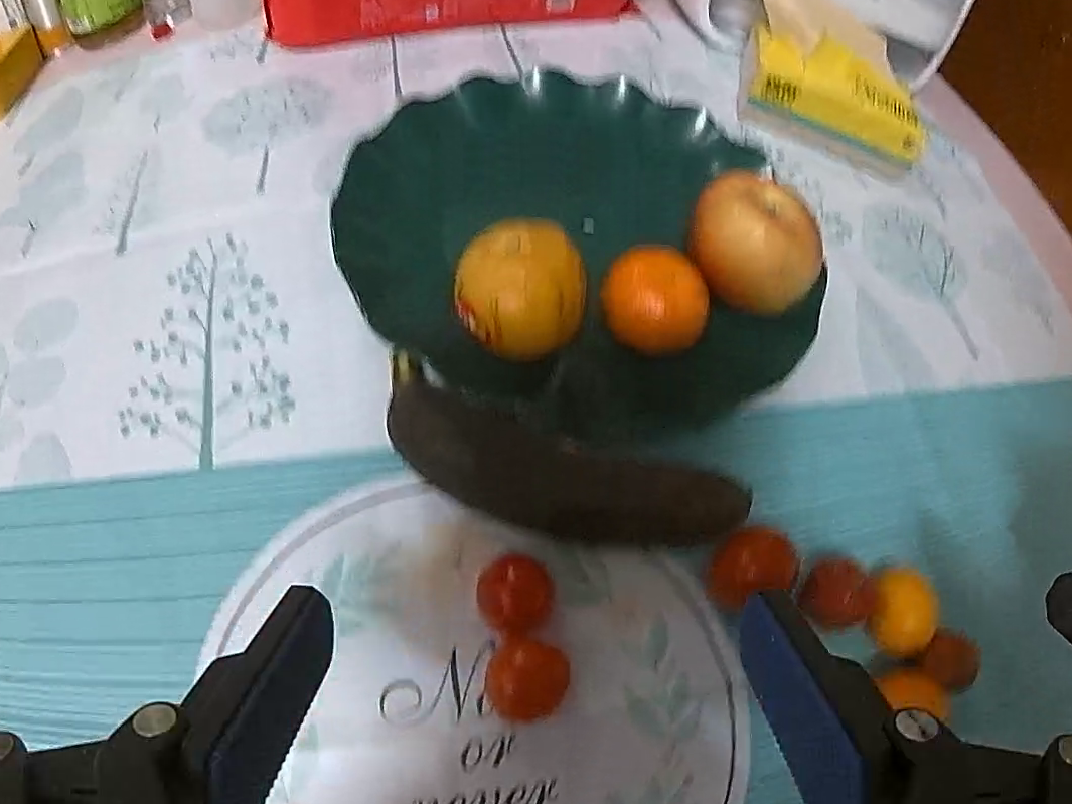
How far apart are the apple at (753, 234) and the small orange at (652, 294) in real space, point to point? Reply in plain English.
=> Between the apple at (753, 234) and the small orange at (652, 294), the distance is 52 mm.
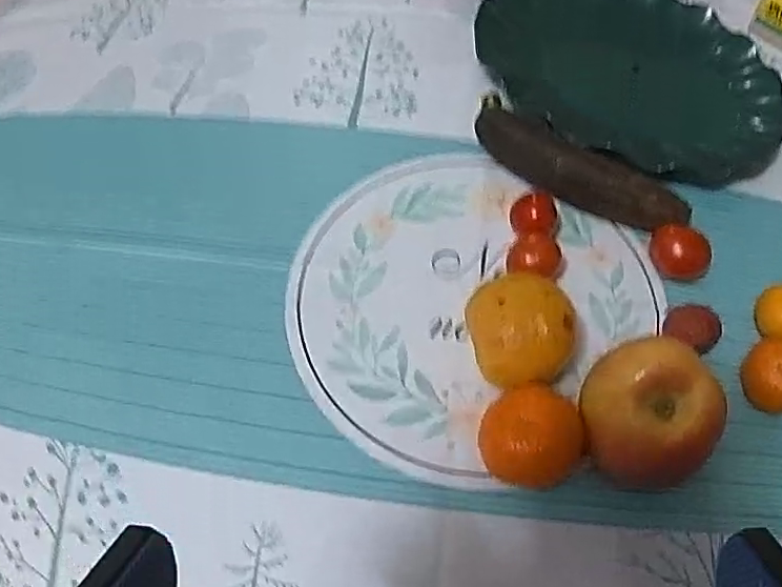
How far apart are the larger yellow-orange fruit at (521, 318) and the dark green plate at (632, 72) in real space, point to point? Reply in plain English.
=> Between the larger yellow-orange fruit at (521, 318) and the dark green plate at (632, 72), the distance is 271 mm.
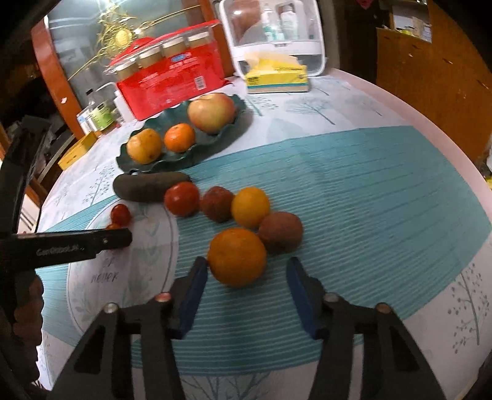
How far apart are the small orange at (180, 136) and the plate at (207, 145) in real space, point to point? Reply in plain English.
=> Between the small orange at (180, 136) and the plate at (207, 145), the distance is 47 mm.
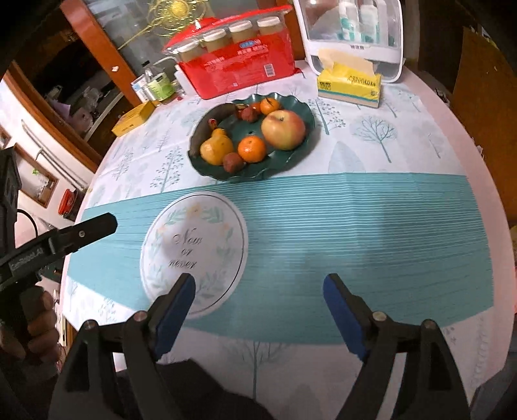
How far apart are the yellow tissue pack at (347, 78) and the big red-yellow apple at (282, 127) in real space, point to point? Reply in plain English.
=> Between the yellow tissue pack at (347, 78) and the big red-yellow apple at (282, 127), the distance is 213 mm.
